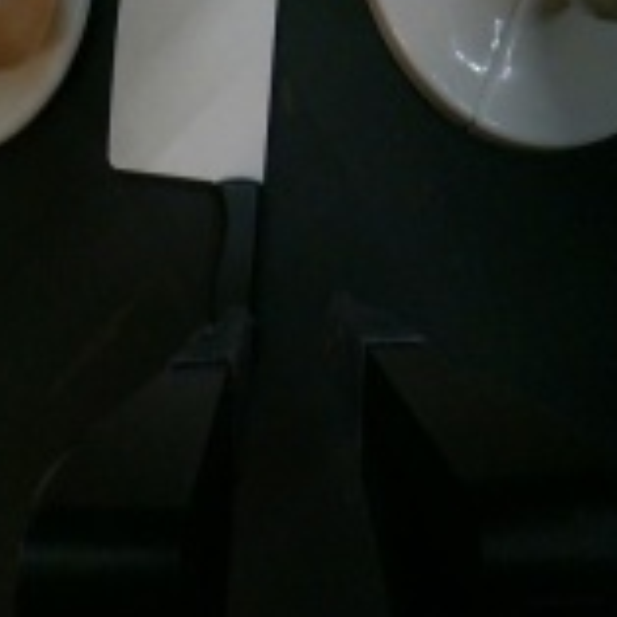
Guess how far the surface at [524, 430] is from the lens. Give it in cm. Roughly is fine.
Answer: Close to 9 cm.
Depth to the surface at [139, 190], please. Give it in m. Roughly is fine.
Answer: 0.21 m or so.
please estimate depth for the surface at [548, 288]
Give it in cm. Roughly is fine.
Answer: Roughly 22 cm.
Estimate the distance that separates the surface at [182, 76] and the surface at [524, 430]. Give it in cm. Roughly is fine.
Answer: Roughly 15 cm in a straight line.
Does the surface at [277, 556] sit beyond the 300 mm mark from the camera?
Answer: Nope
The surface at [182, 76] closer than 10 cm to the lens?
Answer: Nope
